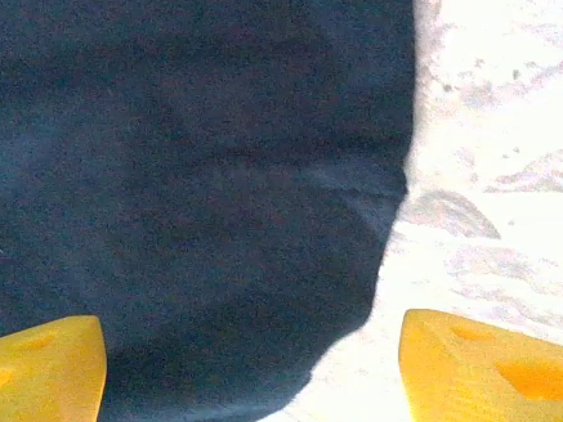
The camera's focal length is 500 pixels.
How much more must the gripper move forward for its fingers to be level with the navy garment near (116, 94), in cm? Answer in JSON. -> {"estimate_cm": 8.6}
